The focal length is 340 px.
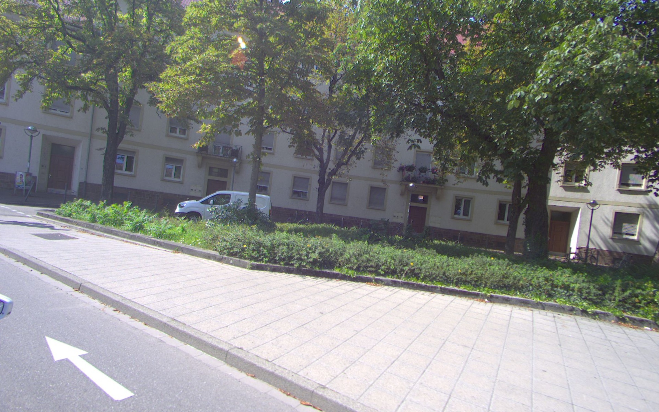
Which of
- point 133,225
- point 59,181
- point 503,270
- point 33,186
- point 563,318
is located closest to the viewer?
point 563,318

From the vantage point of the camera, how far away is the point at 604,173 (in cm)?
2201

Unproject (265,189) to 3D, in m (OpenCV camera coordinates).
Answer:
(-5.05, -1.92, 25.91)

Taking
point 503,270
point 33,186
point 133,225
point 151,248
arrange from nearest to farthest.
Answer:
point 503,270 < point 151,248 < point 133,225 < point 33,186

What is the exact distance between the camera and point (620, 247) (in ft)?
70.4

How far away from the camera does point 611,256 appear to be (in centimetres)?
2163

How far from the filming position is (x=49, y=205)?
54.1 ft

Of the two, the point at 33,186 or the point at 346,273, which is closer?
the point at 346,273

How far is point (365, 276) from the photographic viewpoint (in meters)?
6.46

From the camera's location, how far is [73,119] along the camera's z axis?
70.1 ft

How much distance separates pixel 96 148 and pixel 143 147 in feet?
8.98

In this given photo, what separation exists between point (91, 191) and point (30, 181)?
3435mm

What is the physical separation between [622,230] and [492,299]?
867 inches

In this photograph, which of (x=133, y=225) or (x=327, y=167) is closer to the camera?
(x=133, y=225)

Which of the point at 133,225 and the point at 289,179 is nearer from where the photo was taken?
the point at 133,225

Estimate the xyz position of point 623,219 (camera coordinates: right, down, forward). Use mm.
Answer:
(18659, 242, 21577)

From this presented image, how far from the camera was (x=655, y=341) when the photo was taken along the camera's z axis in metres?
4.82

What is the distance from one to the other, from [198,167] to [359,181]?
11898 millimetres

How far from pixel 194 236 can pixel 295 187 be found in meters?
17.1

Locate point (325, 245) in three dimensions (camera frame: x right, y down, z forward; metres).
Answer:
(-0.12, 0.61, 7.12)

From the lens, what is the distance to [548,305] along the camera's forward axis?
5.92 meters

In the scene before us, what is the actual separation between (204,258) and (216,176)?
1924cm

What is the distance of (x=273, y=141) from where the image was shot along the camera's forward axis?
2581cm
